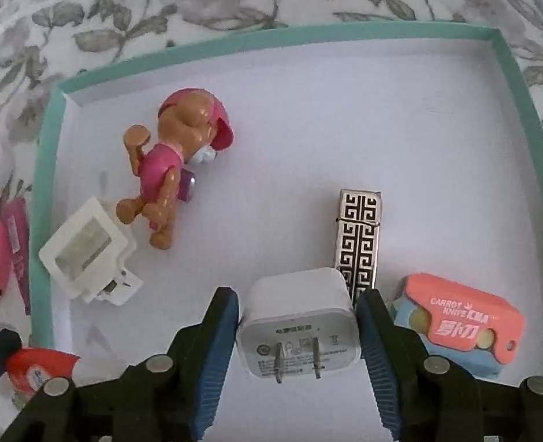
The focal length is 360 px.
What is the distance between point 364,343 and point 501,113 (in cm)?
17.1

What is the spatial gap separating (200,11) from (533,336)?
0.307 meters

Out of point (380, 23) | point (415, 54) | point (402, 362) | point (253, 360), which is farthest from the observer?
point (415, 54)

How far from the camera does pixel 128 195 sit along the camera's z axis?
20.0cm

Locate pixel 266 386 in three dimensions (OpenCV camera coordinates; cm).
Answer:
(-0.3, 8.6, 17.1)

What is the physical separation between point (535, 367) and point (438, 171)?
5.19 inches

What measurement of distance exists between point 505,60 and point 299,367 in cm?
20.5

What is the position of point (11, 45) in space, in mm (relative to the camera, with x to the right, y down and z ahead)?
(-262, -166, 250)

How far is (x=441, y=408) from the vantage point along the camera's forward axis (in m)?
0.061

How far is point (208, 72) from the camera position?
0.206 meters

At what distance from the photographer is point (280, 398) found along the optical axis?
169mm

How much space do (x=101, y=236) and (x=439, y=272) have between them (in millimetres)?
177

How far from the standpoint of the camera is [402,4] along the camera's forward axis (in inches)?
8.14

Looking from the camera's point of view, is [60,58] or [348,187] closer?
[348,187]

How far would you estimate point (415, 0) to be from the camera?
20.6 cm

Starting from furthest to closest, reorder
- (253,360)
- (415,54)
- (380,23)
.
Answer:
1. (415,54)
2. (380,23)
3. (253,360)

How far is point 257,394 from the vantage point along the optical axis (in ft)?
0.560

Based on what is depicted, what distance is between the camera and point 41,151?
0.608ft

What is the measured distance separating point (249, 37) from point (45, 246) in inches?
6.39

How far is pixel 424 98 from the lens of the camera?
189 millimetres

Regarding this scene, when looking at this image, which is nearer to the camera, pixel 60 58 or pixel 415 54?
pixel 415 54

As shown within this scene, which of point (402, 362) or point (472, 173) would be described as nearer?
point (402, 362)

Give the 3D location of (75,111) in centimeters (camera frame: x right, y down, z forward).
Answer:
(-13.9, -7.4, 21.5)
